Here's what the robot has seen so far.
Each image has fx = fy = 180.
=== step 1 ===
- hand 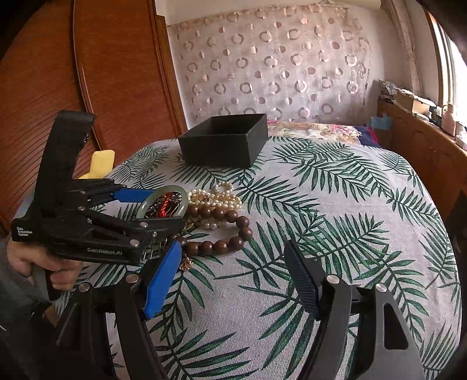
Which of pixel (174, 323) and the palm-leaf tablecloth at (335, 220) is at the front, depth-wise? pixel (174, 323)
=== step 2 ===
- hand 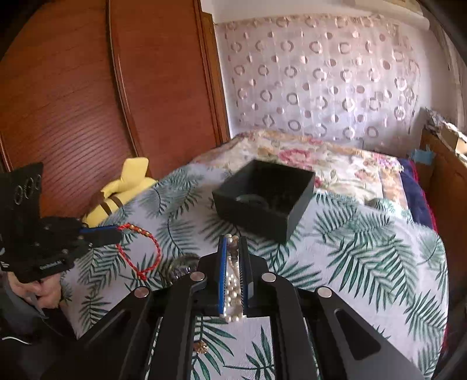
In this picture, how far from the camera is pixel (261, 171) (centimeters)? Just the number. 34.5
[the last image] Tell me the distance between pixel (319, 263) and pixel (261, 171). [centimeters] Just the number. 20.4
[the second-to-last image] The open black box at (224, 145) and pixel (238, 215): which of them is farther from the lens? open black box at (224, 145)
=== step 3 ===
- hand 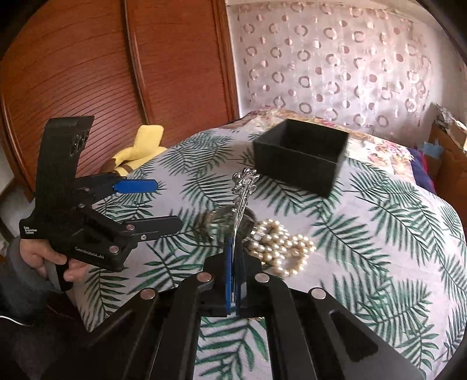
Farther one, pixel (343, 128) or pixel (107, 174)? pixel (343, 128)
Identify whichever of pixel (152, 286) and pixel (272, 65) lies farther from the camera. pixel (272, 65)
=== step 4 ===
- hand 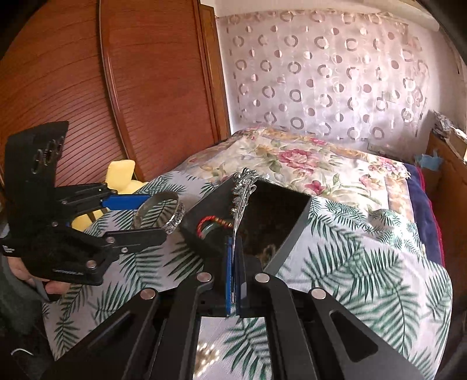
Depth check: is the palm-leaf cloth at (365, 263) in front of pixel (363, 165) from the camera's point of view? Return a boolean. true
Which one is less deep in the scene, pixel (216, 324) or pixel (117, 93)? pixel (216, 324)
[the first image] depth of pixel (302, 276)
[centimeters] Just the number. 7.9
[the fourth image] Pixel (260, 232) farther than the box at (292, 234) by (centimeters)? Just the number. 5.6
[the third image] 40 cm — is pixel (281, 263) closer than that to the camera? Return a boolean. true
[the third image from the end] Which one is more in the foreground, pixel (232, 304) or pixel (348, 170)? pixel (232, 304)
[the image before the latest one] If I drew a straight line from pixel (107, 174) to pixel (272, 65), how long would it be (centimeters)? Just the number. 220.4
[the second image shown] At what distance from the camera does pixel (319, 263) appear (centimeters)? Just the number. 20.7
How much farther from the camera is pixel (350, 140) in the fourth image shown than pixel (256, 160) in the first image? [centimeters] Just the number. 127.3
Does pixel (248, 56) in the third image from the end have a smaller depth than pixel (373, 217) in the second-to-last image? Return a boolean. false
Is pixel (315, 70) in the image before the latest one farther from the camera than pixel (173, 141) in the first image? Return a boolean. true
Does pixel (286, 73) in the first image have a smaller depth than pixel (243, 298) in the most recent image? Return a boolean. false
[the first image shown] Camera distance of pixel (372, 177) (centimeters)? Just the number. 21.1
